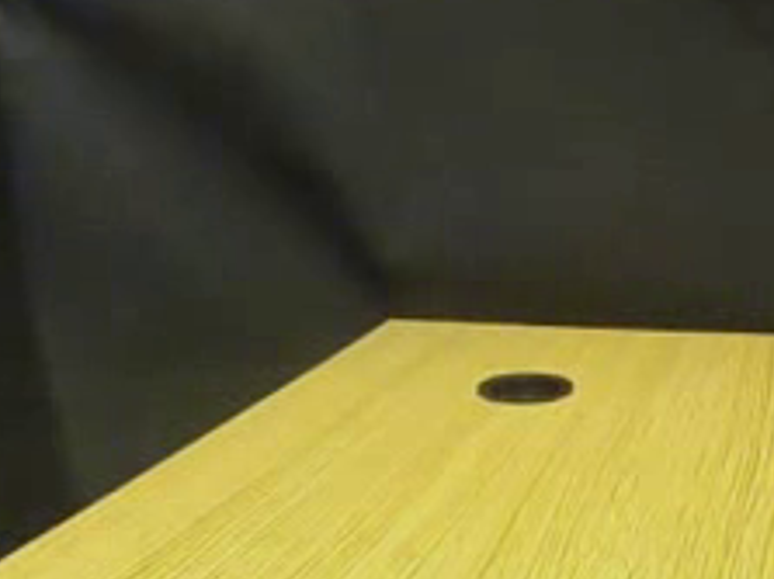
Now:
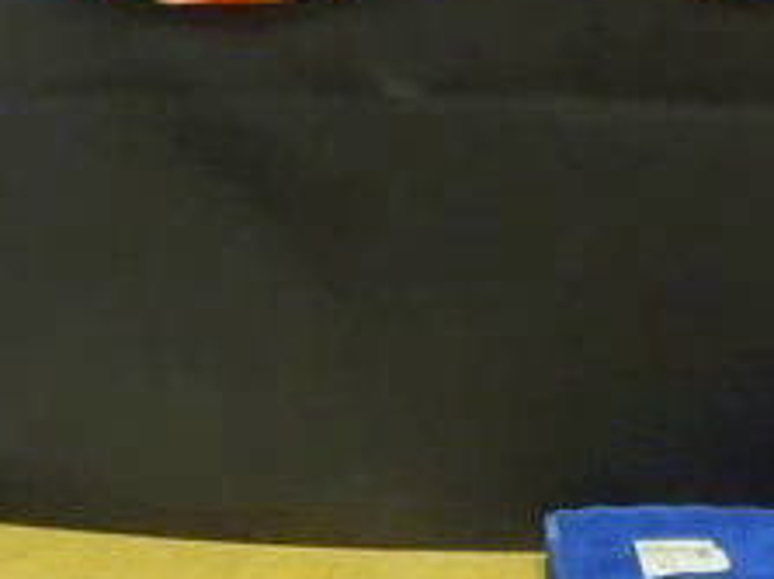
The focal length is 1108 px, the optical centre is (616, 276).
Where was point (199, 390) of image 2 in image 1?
[649, 178]
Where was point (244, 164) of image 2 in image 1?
out of view
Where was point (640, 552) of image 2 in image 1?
out of view
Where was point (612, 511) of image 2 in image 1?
out of view
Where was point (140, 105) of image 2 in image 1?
out of view
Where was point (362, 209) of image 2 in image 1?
out of view
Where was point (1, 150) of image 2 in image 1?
out of view
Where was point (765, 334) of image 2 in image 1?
out of view
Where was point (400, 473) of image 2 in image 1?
out of view
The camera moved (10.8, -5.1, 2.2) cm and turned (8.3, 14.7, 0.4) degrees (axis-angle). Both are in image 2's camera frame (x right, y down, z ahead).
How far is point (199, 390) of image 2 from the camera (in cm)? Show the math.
Same point in image 1: (649, 178)
Lens distortion: too large to triangulate
Depth by eye ≈ 67.9 cm
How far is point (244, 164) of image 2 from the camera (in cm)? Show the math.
Same point in image 1: out of view, so can't triangulate
Depth by eye ≈ 64.9 cm
